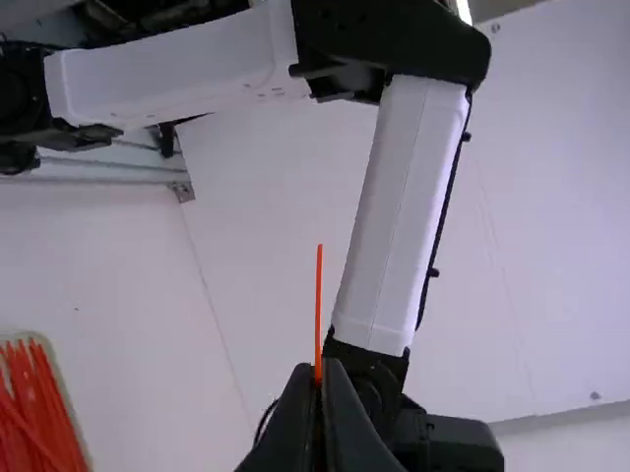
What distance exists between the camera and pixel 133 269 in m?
0.620

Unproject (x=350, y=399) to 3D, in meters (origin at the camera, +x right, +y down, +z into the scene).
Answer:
(0.006, 0.030, 0.071)

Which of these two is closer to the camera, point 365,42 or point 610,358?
point 365,42

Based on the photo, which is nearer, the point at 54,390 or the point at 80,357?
the point at 54,390

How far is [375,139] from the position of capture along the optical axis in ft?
0.830

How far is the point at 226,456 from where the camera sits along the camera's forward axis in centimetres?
74.6

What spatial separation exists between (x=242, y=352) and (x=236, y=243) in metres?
0.244

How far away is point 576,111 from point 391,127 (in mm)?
645

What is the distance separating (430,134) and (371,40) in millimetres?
66

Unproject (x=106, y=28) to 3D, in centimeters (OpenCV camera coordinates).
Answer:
(-103.9, -105.5, 189.4)

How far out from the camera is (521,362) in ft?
2.525

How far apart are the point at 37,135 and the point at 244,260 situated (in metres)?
0.538

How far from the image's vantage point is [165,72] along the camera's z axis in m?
0.272

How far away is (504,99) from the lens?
2.335 feet

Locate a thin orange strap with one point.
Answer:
[318,294]

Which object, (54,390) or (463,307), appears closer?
(54,390)

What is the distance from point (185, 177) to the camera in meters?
0.802

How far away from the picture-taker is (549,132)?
0.708 m
